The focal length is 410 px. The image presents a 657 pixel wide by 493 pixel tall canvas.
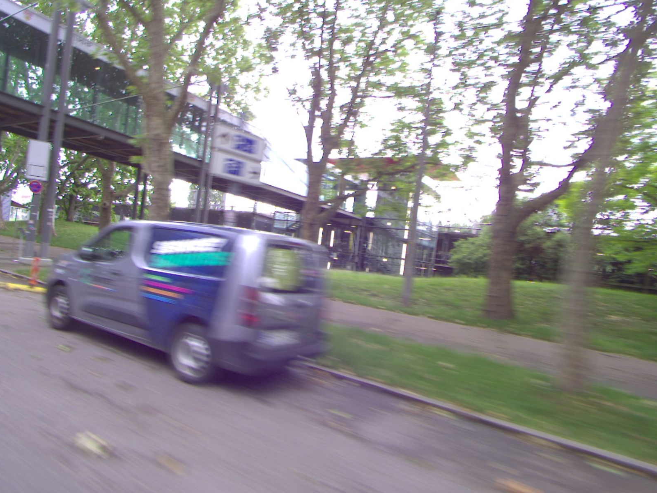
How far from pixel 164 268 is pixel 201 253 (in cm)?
60

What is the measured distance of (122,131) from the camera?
16.4 meters

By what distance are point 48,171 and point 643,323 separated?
65.3ft

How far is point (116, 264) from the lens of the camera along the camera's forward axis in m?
5.43

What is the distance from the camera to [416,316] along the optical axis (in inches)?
480

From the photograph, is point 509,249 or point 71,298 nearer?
point 71,298

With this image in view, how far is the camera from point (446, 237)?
3854cm

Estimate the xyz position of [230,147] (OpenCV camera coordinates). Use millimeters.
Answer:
(-1993, -1918, 8201)

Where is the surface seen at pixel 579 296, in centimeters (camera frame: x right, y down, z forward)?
(335, 65, 545)

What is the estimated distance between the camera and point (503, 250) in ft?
40.2

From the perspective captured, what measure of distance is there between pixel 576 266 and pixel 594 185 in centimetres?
103

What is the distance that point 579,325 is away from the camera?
5463 millimetres

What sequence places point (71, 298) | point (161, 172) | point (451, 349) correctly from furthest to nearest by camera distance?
1. point (161, 172)
2. point (451, 349)
3. point (71, 298)

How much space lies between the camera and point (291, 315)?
4.65m

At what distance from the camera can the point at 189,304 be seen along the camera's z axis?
15.0ft

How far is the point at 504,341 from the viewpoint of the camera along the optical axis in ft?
32.5

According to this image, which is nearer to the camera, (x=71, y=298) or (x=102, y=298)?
(x=102, y=298)

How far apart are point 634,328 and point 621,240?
6940 mm

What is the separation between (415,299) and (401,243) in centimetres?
1918

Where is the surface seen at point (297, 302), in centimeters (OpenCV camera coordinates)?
(-36, 64, 480)

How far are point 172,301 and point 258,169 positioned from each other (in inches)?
180

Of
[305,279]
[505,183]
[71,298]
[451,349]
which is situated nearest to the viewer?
[305,279]

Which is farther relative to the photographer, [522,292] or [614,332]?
[522,292]
